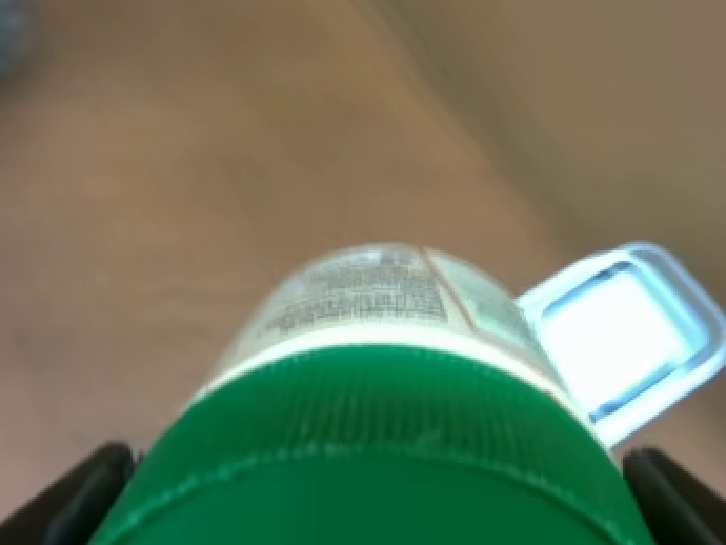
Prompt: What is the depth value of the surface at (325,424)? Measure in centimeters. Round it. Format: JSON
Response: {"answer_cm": 7}

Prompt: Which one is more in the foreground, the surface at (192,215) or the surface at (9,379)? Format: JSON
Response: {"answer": "surface at (9,379)"}

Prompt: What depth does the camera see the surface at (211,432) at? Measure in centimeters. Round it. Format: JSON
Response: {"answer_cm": 7}

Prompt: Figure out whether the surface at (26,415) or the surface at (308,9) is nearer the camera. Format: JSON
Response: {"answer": "surface at (26,415)"}

